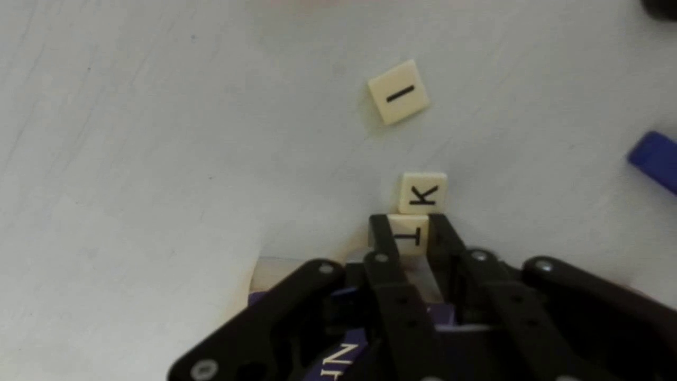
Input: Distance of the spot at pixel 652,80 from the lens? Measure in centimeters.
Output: It's 15.3 cm away.
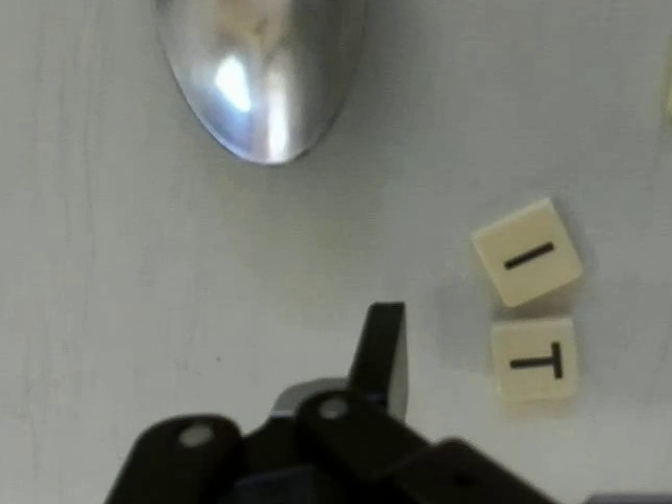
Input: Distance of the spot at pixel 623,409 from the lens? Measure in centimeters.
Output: It's 16.6 cm away.
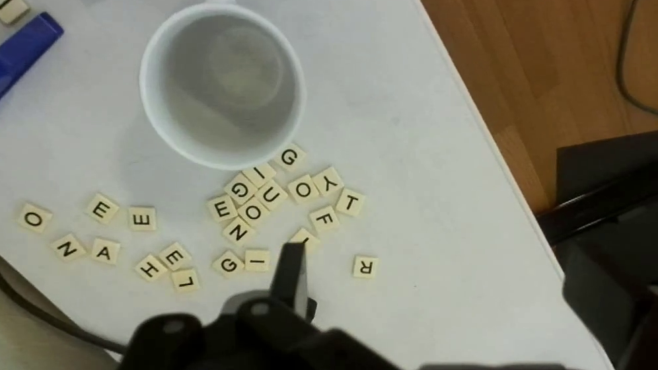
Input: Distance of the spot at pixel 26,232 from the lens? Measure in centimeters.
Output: It's 37.2 cm away.
